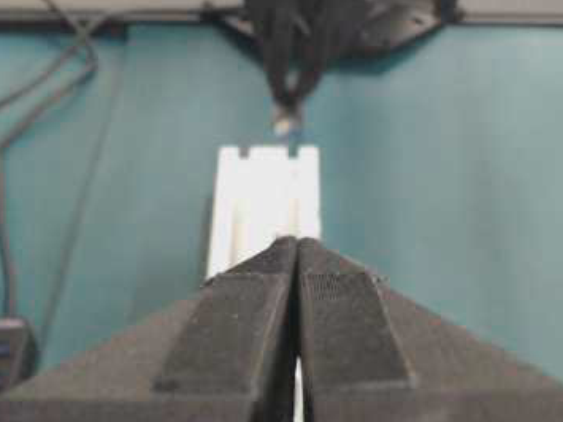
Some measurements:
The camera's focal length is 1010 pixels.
Camera-to-point at <162, 240> range? Measure in inches. Format: JSON
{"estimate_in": 23.3}
Camera-to-point at <114, 243> range? Measure in inches. Format: JSON
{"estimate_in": 23.3}
Camera-to-point at <140, 23> range? Measure in inches. Format: JSON
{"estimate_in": 30.8}
Camera-to-point at <440, 276> range? Measure in inches. Format: JSON
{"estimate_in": 22.2}
Camera-to-point at <509, 333> range? Measure in inches. Format: JSON
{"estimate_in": 20.8}
